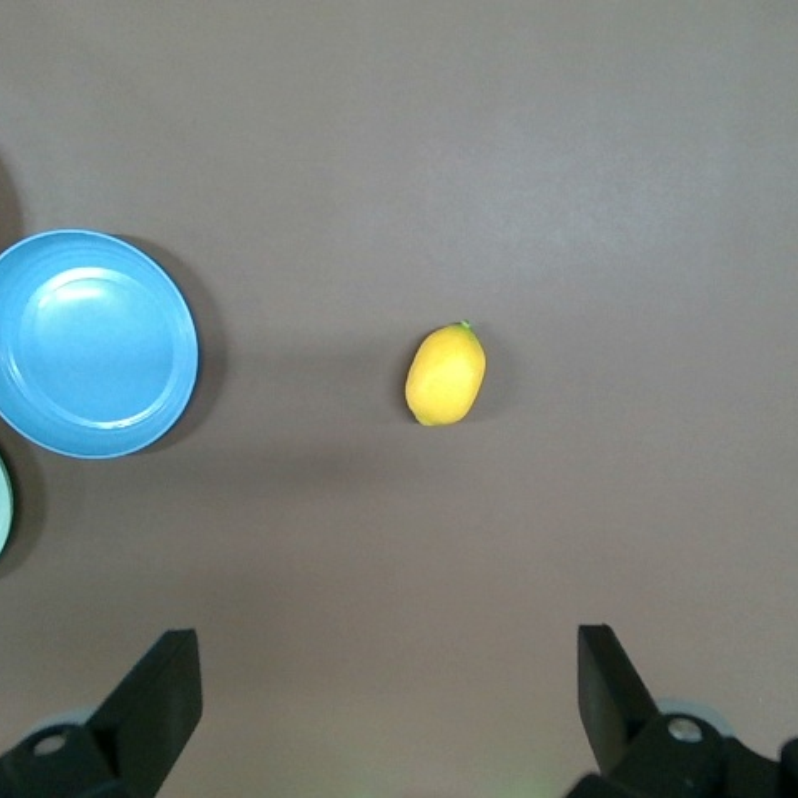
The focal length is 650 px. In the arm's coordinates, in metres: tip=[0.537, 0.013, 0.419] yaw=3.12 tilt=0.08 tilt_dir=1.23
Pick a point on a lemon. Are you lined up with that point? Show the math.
Lemon: at (446, 374)
Where the gripper would land: (426, 388)
Offset right in the picture ≈ 0.017 m
Offset up in the picture ≈ 0.012 m
Picture right, in the arm's axes = (cos(yaw), sin(yaw)) = (cos(3.12), sin(3.12)) = (-1.000, 0.022)
Picture up, in the arm's axes = (-sin(yaw), cos(yaw)) = (-0.022, -1.000)
Move = offset right · picture right + offset up · picture up = 0.017 · (-1.000, 0.022) + 0.012 · (-0.022, -1.000) = (-0.017, -0.012) m
Goal = tip + move = (0.537, 0.013) + (-0.017, -0.012) = (0.520, 0.001) m
Distance to move = √((-0.017)² + (-0.012)²) = 0.021 m
Lined up (within 0.02 m)? 0.021 ≥ 0.02, so no
